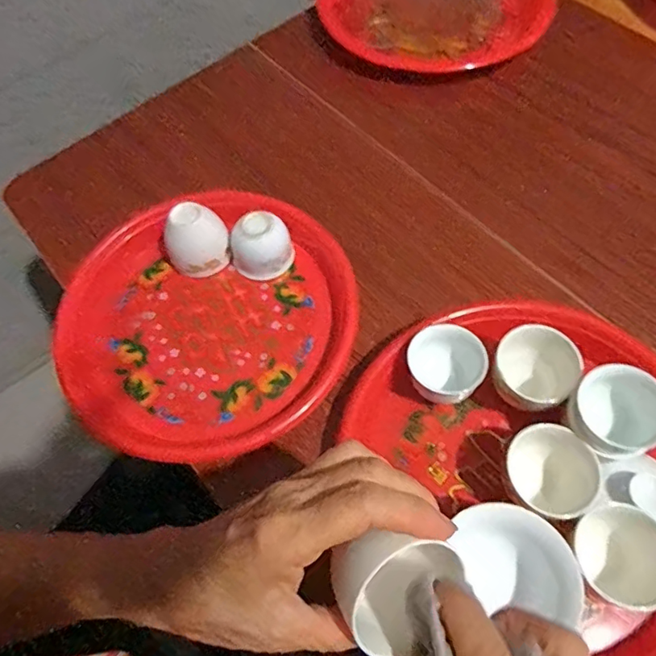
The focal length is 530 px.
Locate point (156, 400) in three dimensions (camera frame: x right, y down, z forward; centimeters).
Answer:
(-13.6, 5.8, 42.4)

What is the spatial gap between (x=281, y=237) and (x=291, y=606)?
29.5 cm

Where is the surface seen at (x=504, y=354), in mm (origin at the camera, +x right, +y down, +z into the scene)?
(135, 21, 410)

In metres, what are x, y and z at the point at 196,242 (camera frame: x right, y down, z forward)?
(-0.111, -0.071, 0.448)

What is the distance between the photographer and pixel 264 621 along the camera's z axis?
23.1cm

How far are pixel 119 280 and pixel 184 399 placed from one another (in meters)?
0.128

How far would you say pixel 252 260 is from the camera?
1.455 ft

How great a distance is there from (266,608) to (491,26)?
605 millimetres

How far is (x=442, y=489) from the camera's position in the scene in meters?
0.377

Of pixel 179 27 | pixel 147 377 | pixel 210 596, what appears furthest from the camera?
pixel 179 27

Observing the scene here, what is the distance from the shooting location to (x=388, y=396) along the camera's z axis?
40.3 centimetres

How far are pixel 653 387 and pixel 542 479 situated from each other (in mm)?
95

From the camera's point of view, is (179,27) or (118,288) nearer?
(118,288)

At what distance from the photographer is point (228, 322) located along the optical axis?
45.0 centimetres

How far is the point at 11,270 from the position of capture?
0.752 meters

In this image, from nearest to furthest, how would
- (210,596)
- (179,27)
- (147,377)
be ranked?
(210,596), (147,377), (179,27)

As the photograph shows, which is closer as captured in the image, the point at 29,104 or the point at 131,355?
the point at 131,355

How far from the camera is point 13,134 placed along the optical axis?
2.362ft

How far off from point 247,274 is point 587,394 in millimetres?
282

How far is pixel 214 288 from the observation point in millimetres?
467

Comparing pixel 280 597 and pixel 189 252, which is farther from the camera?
pixel 189 252

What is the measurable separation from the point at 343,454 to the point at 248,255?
0.229m

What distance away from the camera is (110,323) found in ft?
1.486
